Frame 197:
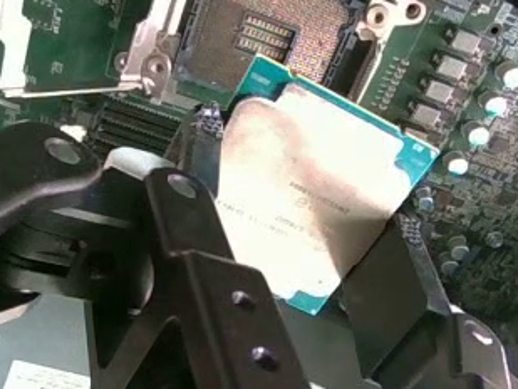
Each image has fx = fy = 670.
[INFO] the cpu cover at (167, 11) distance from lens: 241 mm
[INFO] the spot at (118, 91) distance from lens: 265 mm
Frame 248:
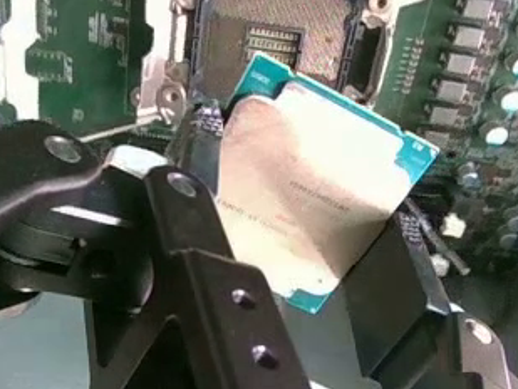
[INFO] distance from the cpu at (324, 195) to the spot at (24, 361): 134 mm
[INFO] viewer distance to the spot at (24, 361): 223 mm
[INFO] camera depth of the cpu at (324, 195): 148 mm
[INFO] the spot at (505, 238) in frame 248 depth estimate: 288 mm
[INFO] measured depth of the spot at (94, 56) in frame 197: 259 mm
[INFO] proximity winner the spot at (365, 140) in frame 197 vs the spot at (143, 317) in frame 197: the spot at (143, 317) in frame 197
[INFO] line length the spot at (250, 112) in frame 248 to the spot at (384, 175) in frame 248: 33 mm
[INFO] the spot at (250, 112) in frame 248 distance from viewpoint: 141 mm
